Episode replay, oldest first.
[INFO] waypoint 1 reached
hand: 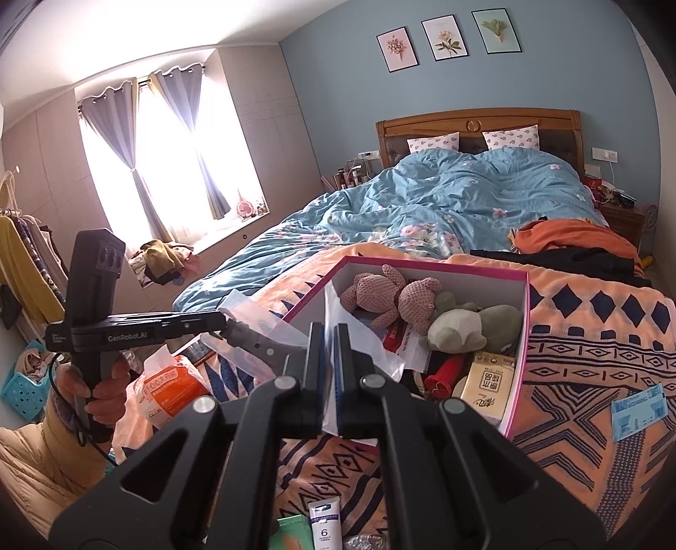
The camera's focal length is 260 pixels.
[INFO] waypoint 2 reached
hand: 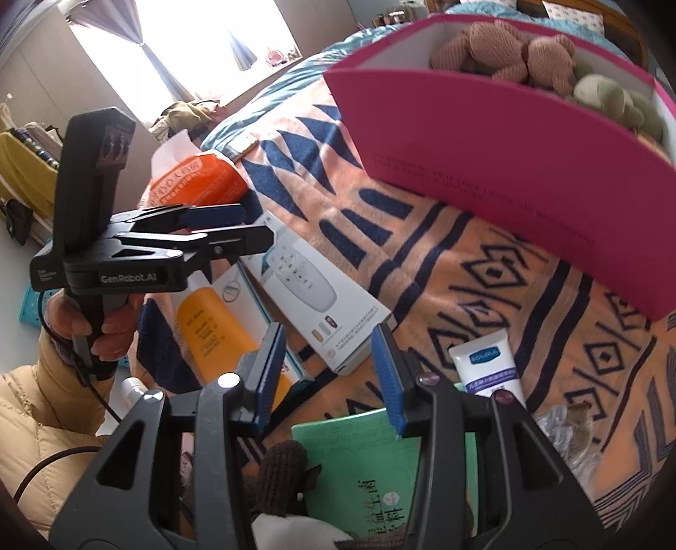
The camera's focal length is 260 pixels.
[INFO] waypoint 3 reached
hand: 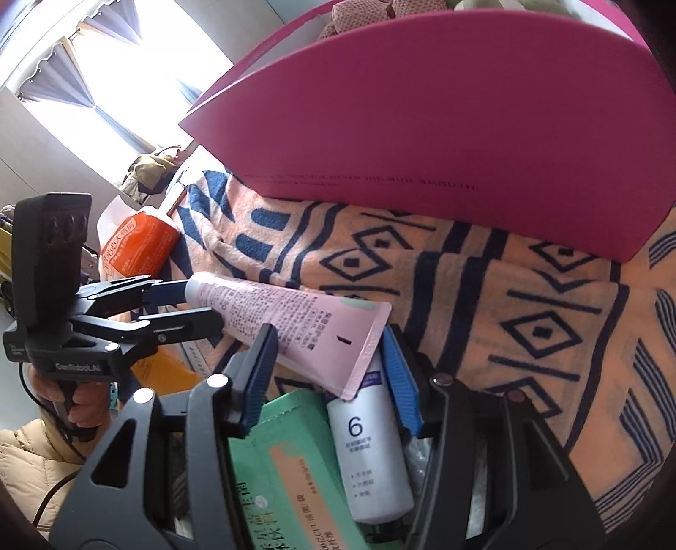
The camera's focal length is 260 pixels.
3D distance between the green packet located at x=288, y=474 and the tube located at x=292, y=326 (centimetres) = 7.4
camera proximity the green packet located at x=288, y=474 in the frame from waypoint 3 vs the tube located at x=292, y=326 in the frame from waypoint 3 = green packet
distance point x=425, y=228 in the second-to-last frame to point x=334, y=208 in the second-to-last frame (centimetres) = 6.9
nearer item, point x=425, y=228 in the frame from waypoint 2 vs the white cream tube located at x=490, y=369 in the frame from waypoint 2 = white cream tube located at x=490, y=369 in the frame from waypoint 2
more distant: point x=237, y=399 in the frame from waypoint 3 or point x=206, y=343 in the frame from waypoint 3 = point x=206, y=343 in the frame from waypoint 3
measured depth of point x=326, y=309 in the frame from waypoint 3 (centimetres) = 12.5
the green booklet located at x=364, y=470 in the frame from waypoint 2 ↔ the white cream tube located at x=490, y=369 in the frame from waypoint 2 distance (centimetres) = 8.2
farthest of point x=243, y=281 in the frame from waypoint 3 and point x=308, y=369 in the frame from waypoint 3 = point x=243, y=281 in the frame from waypoint 3
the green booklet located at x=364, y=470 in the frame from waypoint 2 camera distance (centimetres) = 9.4
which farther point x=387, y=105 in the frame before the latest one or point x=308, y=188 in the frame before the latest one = point x=308, y=188 in the frame before the latest one
